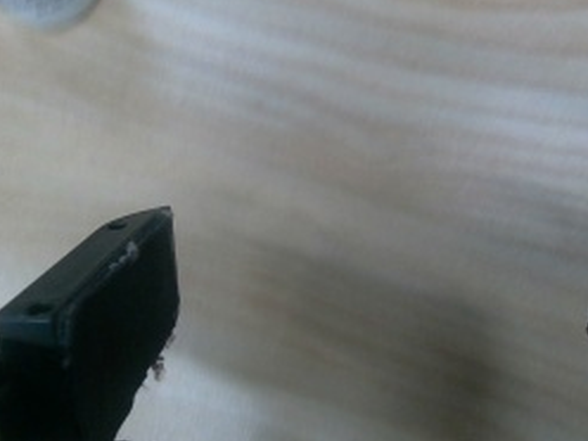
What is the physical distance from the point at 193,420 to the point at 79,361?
65 millimetres

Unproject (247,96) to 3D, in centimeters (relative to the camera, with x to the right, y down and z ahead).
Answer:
(-1.2, -3.3, 13.6)

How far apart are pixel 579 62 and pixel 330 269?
0.087 metres

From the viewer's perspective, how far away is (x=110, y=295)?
0.074 metres

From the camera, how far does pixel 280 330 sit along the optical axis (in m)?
0.126

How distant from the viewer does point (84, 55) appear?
0.140 meters

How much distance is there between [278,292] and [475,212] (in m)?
0.053

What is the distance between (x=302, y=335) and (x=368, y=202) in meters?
0.037

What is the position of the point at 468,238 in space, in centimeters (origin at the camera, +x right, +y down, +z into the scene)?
(4.4, 0.4, 12.6)

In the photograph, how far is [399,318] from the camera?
12.5 centimetres

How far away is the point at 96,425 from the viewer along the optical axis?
7.1 cm

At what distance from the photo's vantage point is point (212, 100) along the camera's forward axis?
136mm

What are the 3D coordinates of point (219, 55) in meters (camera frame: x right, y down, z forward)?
(-0.020, -0.044, 0.138)

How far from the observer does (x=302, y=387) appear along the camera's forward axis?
0.405 ft

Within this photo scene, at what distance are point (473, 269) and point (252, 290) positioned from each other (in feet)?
0.180

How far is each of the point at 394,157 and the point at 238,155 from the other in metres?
0.040

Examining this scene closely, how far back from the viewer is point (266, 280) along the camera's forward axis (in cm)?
12.8

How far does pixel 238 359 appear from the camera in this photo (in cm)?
12.6
